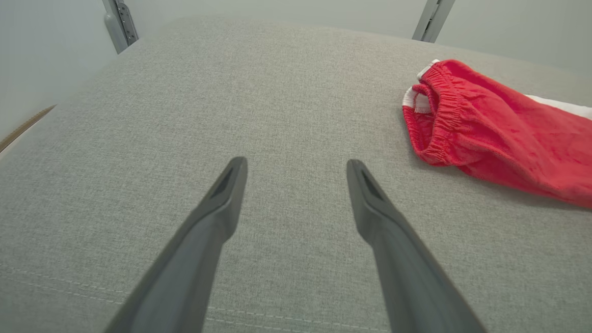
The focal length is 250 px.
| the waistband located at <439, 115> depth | 21.2cm |
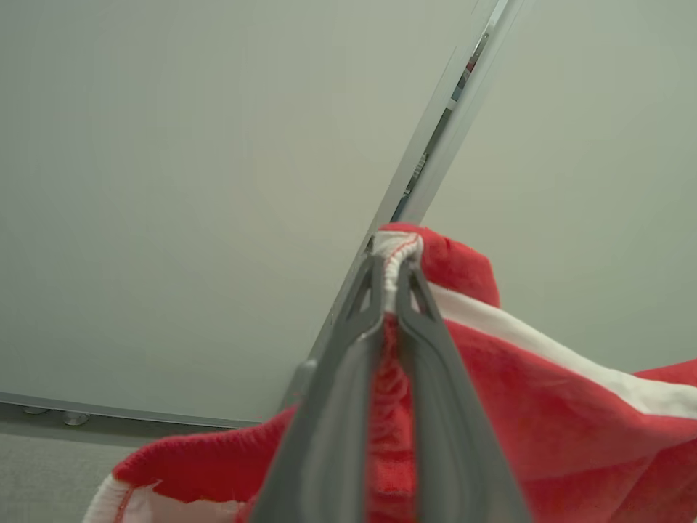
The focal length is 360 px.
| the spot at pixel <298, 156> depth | 51.6cm |
